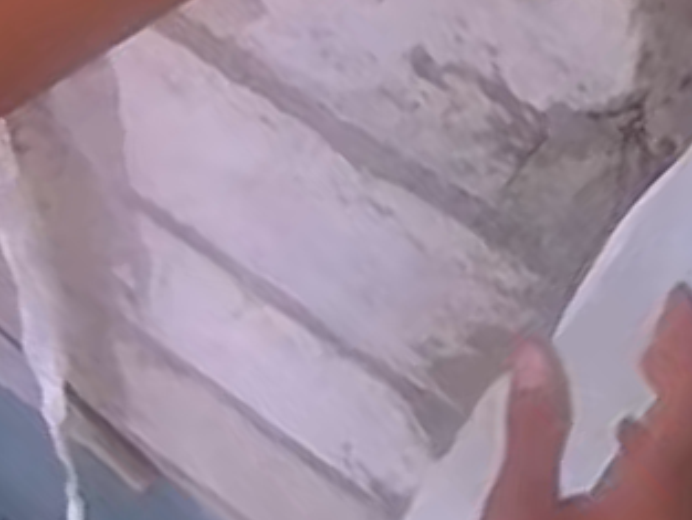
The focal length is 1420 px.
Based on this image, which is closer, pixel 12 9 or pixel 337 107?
pixel 12 9

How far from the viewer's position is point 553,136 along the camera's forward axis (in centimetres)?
66.2

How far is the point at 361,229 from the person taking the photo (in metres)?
0.825

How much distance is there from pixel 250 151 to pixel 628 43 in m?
0.305

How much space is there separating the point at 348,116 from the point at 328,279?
165 mm

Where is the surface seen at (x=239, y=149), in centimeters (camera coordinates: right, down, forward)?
(-6.3, -6.6, 85.1)

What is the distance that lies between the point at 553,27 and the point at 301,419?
1.666 ft

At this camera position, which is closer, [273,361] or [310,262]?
[310,262]

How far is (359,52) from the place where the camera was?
0.711 metres

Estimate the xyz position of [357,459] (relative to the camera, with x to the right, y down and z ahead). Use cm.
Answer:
(0.8, 14.7, 104.7)

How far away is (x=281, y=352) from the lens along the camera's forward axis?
1.013m

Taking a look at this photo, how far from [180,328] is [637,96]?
53.6cm

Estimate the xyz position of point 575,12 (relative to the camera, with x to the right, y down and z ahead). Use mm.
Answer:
(95, -102, 603)

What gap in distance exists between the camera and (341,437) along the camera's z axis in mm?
1033

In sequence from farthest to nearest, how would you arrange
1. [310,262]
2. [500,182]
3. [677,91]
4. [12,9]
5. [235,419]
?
[235,419]
[310,262]
[500,182]
[677,91]
[12,9]

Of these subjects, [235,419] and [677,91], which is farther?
[235,419]

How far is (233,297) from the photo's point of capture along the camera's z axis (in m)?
0.996

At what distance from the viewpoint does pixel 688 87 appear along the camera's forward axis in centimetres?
59.6

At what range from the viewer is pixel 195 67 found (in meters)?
0.815

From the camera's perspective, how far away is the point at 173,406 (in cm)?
125.1

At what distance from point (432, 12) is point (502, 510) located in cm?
26.6

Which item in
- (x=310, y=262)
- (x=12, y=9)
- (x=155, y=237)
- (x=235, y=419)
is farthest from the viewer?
(x=235, y=419)

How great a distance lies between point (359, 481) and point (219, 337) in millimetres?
152
